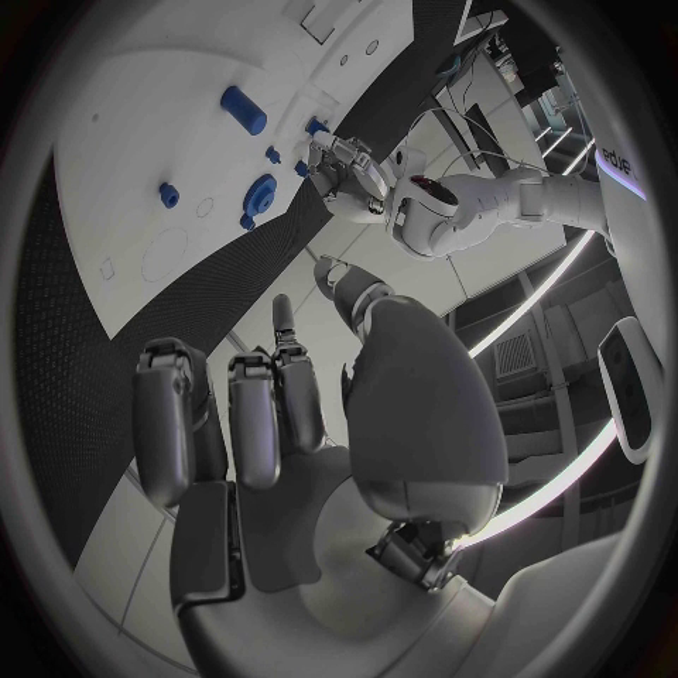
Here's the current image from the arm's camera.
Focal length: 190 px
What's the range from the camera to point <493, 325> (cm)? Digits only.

232.0

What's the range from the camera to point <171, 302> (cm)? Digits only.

23.4

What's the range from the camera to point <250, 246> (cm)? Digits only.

39.9

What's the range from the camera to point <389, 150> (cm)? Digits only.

97.1

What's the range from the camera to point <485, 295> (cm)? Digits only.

233.1

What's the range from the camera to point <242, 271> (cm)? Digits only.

46.8

